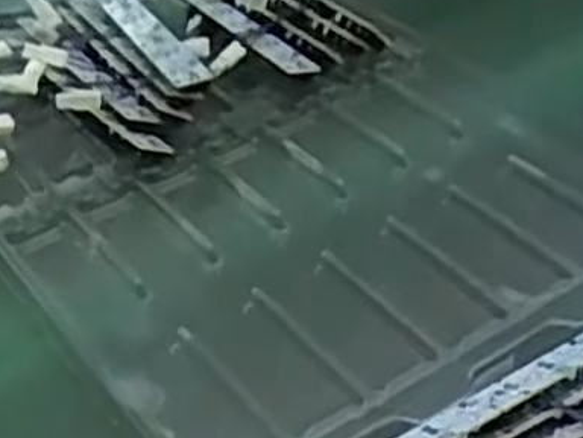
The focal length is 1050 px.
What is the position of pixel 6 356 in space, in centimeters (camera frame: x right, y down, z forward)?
(-14.1, 6.8, 51.8)

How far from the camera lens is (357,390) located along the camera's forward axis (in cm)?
47.2

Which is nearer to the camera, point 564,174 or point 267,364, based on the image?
point 267,364

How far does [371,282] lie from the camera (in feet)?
1.735

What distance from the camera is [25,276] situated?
1.818 ft

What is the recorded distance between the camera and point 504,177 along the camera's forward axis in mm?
596

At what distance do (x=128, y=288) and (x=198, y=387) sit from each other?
8.2cm

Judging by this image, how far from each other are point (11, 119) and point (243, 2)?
182 mm

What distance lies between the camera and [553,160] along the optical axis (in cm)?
61.0

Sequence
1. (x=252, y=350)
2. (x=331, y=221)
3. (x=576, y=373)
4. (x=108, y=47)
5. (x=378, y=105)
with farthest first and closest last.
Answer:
(x=108, y=47), (x=378, y=105), (x=331, y=221), (x=252, y=350), (x=576, y=373)

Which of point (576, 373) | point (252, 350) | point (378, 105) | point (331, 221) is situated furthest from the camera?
point (378, 105)

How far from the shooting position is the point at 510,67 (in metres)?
0.664

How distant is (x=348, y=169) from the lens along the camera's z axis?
60.6 centimetres

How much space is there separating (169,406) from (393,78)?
0.299 meters

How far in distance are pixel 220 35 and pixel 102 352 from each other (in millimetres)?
295

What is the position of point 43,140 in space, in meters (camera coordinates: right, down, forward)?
(-0.154, -0.048, 0.655)

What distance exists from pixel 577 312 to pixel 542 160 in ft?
0.481

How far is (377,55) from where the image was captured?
70.2cm

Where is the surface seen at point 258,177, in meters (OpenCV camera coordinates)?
(-0.019, -0.024, 0.609)

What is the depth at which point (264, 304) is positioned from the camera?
0.522m

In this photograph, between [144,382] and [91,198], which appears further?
[91,198]

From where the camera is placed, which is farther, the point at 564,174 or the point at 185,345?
the point at 564,174

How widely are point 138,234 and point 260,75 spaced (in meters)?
0.160
